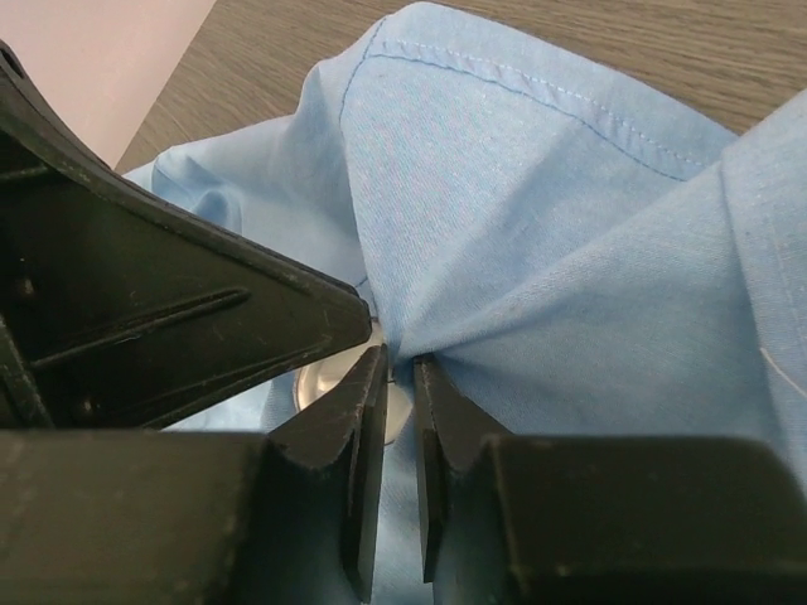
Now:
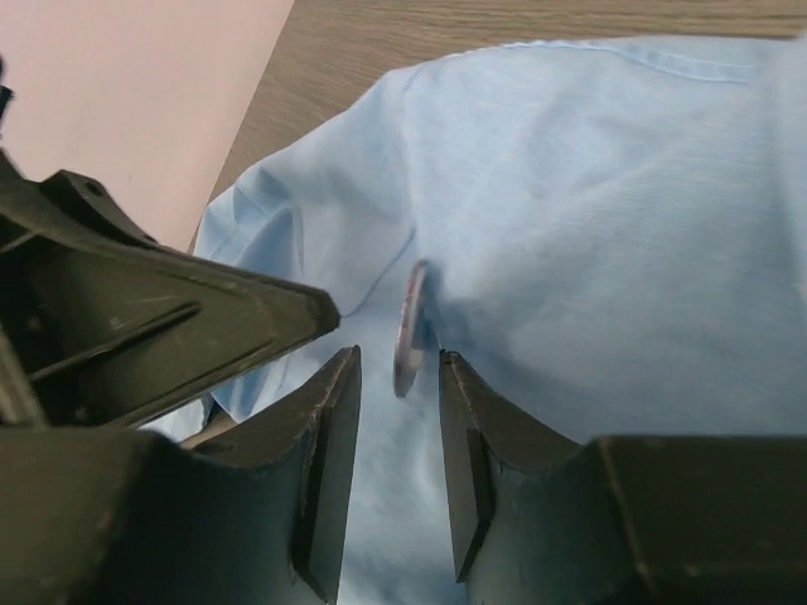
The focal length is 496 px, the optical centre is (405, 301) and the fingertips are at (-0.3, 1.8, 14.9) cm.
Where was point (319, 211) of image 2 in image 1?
[265, 206]
